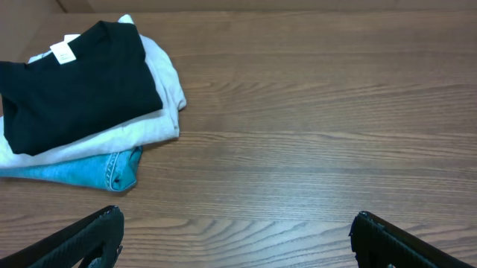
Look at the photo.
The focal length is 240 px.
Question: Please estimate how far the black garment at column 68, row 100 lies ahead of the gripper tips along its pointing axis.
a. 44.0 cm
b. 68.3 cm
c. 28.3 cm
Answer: c.

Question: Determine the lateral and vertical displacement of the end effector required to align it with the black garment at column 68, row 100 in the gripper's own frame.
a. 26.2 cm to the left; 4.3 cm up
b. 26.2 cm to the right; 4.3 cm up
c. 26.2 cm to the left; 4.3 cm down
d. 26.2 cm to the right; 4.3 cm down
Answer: c.

